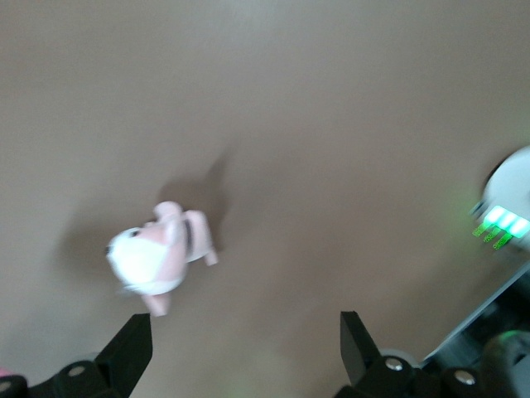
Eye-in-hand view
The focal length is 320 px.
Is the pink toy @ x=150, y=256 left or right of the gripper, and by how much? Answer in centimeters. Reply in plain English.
In the left-right direction, the pink toy @ x=150, y=256 is displaced from the claw by 15.1 centimeters to the left.
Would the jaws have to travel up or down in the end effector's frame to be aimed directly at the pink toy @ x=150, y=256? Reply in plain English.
In the gripper frame, the vertical direction toward the pink toy @ x=150, y=256 is down.
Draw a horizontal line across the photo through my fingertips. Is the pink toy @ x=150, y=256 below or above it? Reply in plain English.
In the photo, the pink toy @ x=150, y=256 is above the fingertips.
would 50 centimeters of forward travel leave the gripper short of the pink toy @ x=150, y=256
no
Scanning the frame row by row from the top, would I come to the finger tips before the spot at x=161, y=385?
Yes.
